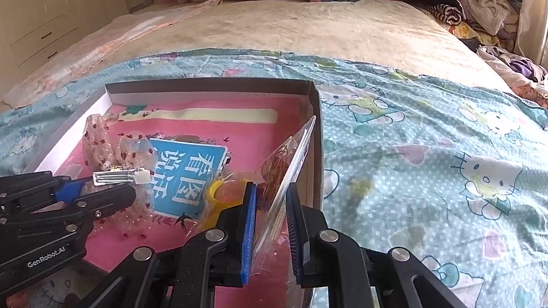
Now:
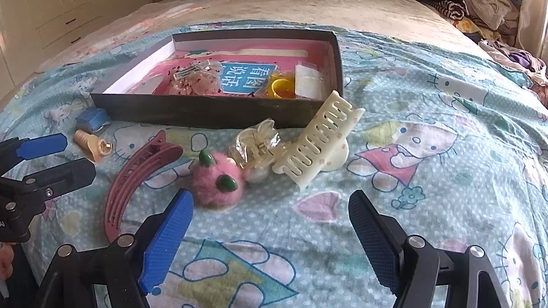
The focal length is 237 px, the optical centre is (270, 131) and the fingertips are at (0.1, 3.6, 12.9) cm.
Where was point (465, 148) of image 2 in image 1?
out of view
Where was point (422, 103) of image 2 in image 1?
[444, 224]
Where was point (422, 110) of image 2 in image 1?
[442, 242]
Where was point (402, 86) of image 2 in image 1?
[416, 188]
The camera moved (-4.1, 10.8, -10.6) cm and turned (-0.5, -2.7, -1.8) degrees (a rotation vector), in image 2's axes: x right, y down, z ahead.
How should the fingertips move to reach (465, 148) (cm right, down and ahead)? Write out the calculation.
Same point in image 1: out of view, so can't triangulate
Depth ≈ 16.9 cm
Right of the camera ≈ 18.7 cm
Down from the camera ≈ 1.6 cm
From the fingertips = (right, down, depth) - fingertips = (18.7, 1.6, 16.9) - (0.1, 3.6, 12.9) = (18.6, -2.0, 4.0) cm
Would closing now pinch that exact spot? no
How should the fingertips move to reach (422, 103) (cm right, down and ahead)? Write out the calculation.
Same point in image 1: (444, 224)
Lens distortion: too large to triangulate
Depth ≈ 23.6 cm
Right of the camera ≈ 17.9 cm
Down from the camera ≈ -3.3 cm
From the fingertips = (right, down, depth) - fingertips = (17.9, -3.3, 23.6) - (0.1, 3.6, 12.9) = (17.8, -6.9, 10.7) cm
Would closing now pinch that exact spot? no
